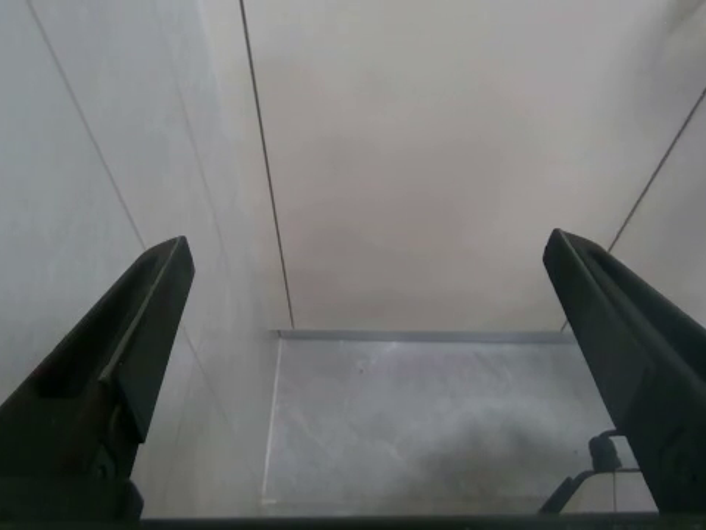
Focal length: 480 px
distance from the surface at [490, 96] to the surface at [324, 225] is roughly twenty-one centimetres
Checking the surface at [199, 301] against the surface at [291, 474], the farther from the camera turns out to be the surface at [291, 474].
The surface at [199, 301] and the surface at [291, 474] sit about forty centimetres from each other.
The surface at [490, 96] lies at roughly forty-one centimetres from the camera.
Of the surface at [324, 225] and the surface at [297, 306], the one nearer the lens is the surface at [324, 225].
